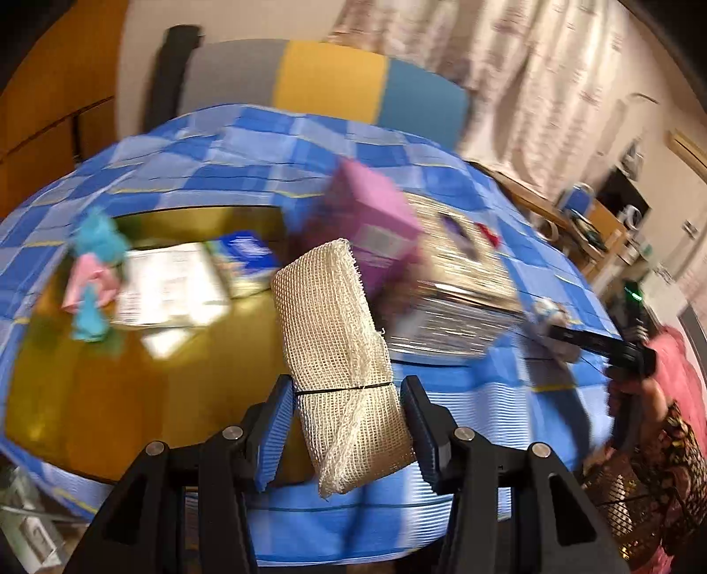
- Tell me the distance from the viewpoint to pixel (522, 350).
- About 318 mm.
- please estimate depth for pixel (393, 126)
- About 859 mm.
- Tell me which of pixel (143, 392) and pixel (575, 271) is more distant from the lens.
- Pixel (575, 271).
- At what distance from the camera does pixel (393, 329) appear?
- About 218 mm.
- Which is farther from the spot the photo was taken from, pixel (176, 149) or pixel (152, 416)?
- Pixel (176, 149).
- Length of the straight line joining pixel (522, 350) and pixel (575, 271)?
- About 604 mm.
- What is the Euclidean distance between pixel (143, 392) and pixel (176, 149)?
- About 558 mm.
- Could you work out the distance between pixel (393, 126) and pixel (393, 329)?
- About 970 mm.
